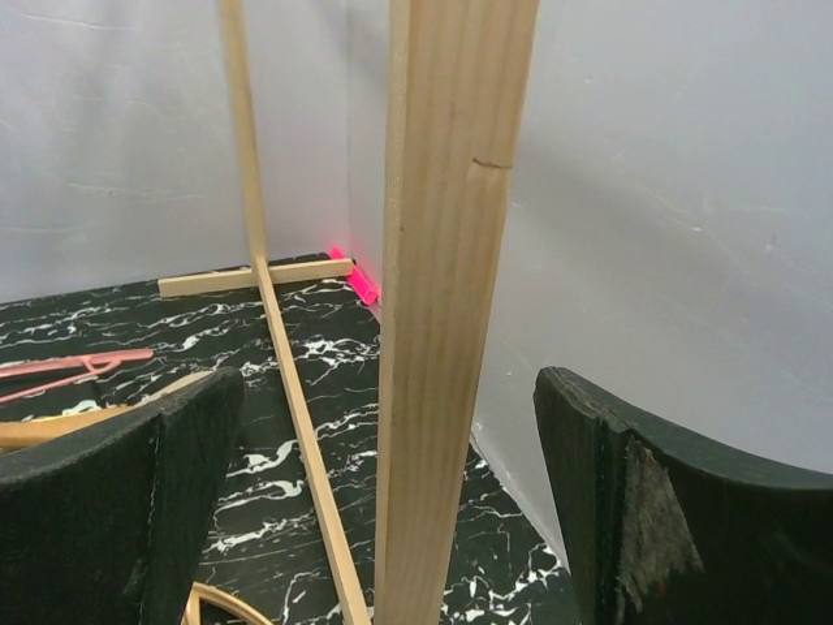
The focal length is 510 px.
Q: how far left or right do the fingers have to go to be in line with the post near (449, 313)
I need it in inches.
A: right 0.6 inches
